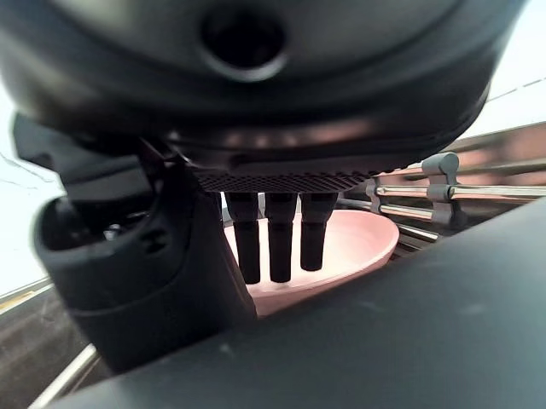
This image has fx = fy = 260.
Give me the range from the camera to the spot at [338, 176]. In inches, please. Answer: Roughly 3 in from the viewpoint.
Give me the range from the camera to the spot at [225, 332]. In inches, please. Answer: Roughly 2 in from the viewpoint.
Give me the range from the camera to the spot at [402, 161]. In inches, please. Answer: Roughly 3 in from the viewpoint.
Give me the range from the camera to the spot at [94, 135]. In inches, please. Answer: Roughly 2 in from the viewpoint.
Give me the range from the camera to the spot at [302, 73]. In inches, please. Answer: Roughly 2 in from the viewpoint.
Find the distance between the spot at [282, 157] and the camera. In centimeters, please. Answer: It's 6 cm away.
